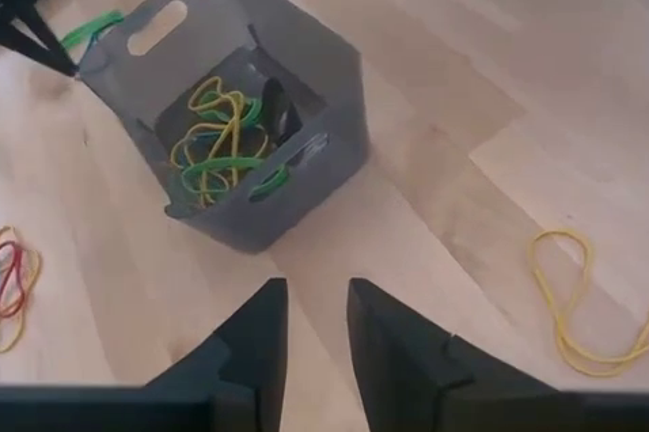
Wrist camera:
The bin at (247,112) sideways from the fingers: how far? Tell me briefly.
Estimate: 3 cm left.
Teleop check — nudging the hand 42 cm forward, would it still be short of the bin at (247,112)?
No.
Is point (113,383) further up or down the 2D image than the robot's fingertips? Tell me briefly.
Point (113,383) is further down in the 2D image.
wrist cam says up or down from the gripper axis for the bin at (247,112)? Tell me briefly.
Move the hand up.
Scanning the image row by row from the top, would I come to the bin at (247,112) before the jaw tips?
Yes.
